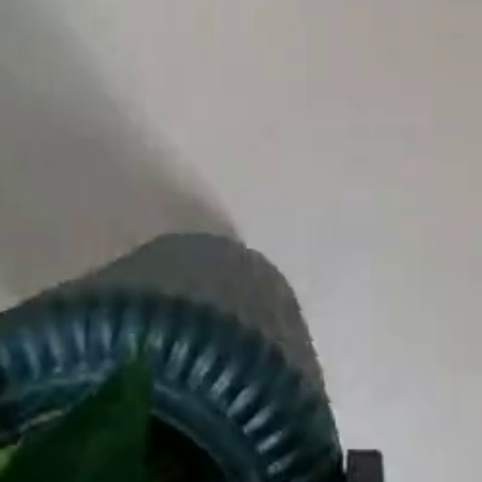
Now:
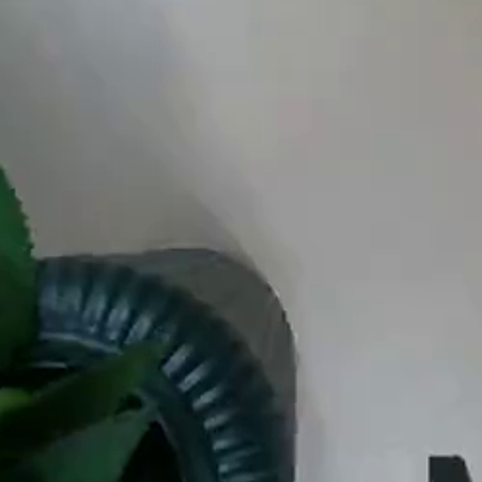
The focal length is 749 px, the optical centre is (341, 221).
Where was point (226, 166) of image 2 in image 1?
[295, 151]
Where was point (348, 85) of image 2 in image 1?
[402, 81]
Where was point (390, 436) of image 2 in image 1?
[424, 386]
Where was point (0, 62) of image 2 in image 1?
[88, 44]
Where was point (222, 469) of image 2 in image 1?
moved
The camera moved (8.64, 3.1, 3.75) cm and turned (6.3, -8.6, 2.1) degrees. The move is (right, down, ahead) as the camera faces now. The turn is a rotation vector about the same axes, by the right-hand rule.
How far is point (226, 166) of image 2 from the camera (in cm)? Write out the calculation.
Match in image 1: (295, 151)
Lens distortion: small
Without the rotation = (295, 151) rotated by (-6.3, 8.6, -2.1) degrees = (407, 233)
Shift in x = 407 - 226 = 181 px
Pixels from centre = 407 - 341 = 66 px
Depth = (focal length * move right - pixels from centre * move ahead) / shift = (749 * 8.64 - 66 * 3.75) / 181 = (6471.36 - 247.5) / 181 = 6223.86 / 181 = 34.4 cm
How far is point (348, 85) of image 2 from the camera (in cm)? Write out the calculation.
Match in image 1: (402, 81)
Lens distortion: small
Without the rotation = (402, 81) rotated by (-6.3, 8.6, -2.1) degrees = (512, 159)
Shift in x = 512 - 348 = 164 px
Pixels from centre = 512 - 341 = 171 px
Depth = (focal length * move right - pixels from centre * move ahead) / shift = (749 * 8.64 - 171 * 3.75) / 164 = (6471.36 - 641.25) / 164 = 5830.11 / 164 = 35.5 cm
